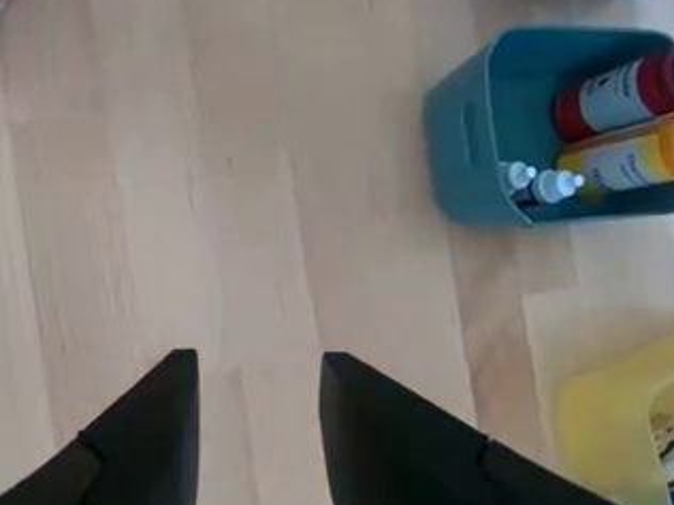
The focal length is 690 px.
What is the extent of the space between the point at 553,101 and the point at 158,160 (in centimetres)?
26.0

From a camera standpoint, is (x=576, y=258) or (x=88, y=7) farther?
(x=576, y=258)

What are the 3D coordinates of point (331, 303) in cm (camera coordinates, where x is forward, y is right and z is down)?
(37.4, -0.4, 2.7)

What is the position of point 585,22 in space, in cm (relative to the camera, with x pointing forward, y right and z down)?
(49.5, 15.9, -15.1)

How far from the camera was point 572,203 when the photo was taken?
0.46m

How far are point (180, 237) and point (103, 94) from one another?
78 mm

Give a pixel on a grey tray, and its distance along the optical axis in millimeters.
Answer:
(487, 120), 363 millimeters

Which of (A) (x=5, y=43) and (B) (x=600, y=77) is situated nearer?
(A) (x=5, y=43)

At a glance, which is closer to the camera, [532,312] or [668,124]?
[668,124]

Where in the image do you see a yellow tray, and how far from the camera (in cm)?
(632, 408), 40.2 cm

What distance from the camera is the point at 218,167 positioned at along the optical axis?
0.35 meters

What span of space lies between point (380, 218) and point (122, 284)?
0.15 m

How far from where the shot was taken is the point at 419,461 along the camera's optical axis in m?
0.07

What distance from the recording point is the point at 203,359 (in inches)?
13.14

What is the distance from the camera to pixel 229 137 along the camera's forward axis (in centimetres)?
35.3

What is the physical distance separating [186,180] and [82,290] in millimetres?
76

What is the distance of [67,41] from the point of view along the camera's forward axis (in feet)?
1.03

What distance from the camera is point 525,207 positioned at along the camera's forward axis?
0.43 m

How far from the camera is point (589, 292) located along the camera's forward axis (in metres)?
0.47
